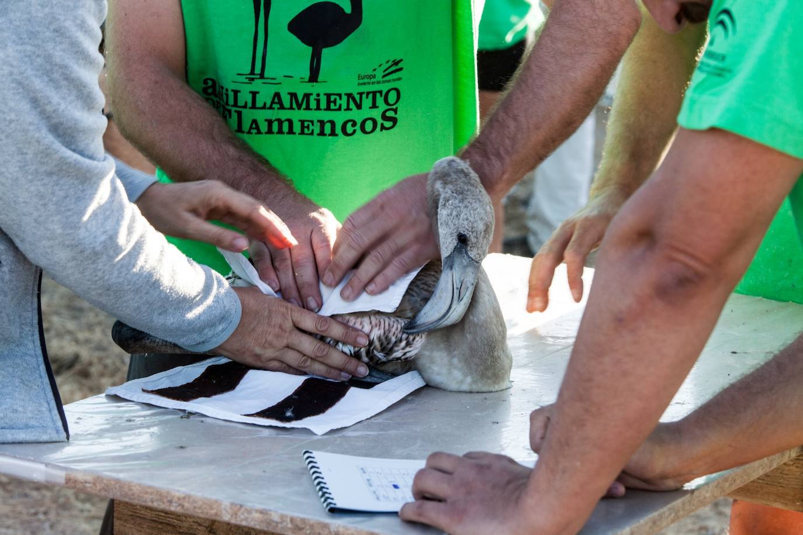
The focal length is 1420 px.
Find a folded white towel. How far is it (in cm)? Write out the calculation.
Pixel: (267, 395)
Endpoints: (106, 390), (422, 386)
Apparent span = √((422 − 106)² + (390 − 386)²) = 316 px
Actual span ≈ 39.2 cm
Distance from the camera = focal length × actual span / apparent span = 1420 × 39.2 / 316 = 176.2 cm
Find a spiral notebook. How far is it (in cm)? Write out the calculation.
Pixel: (361, 482)
Endpoints: (310, 474), (411, 487)
Apparent span = √((411 − 310)² + (487 − 474)²) = 102 px
Actual span ≈ 10.8 cm
Distance from the camera = focal length × actual span / apparent span = 1420 × 10.8 / 102 = 150.4 cm
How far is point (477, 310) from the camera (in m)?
1.886
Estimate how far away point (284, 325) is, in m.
1.823
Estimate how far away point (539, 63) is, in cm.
204.2
